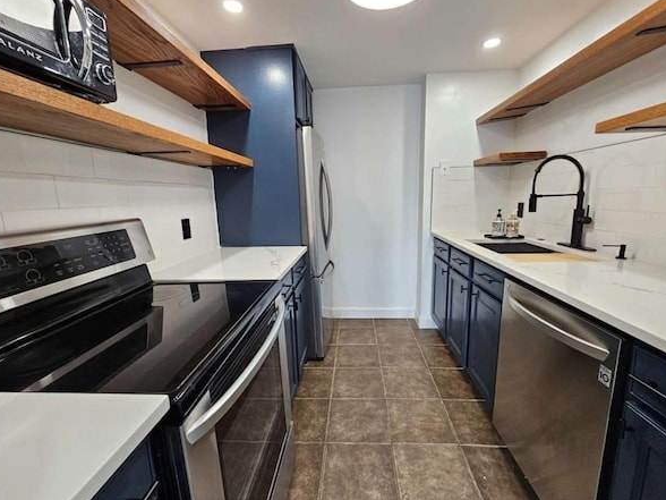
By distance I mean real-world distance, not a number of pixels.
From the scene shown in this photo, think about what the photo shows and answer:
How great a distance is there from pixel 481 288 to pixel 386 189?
1.55 meters

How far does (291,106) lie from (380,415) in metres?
2.07

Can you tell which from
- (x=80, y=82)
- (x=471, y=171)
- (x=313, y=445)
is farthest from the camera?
(x=471, y=171)

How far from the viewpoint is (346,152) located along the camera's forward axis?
2980mm

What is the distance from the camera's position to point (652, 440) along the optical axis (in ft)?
2.52

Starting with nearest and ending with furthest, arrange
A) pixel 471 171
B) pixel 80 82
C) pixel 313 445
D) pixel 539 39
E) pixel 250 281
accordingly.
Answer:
pixel 80 82, pixel 250 281, pixel 313 445, pixel 539 39, pixel 471 171

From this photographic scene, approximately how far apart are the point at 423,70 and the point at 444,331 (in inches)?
85.3

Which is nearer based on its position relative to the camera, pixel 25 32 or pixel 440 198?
pixel 25 32

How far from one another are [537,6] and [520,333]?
5.77 feet

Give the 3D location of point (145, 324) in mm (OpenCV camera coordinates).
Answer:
(-559, 223, 918)

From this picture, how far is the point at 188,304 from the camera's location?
43.1 inches

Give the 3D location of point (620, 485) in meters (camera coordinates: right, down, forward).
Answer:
(0.81, 0.67, 0.87)

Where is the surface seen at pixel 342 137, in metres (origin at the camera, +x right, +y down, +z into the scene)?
(0.09, -1.09, 2.96)

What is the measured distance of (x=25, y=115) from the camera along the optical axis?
2.53 feet

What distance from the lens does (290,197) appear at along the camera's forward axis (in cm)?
219

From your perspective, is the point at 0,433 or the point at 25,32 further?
the point at 25,32

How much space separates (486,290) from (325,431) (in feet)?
3.90

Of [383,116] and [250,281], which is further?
[383,116]

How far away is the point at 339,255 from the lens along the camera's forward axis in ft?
10.4

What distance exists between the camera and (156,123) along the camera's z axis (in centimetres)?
164

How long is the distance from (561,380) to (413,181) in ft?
7.31

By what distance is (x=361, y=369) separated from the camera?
7.63 ft

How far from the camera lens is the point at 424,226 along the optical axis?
286 cm
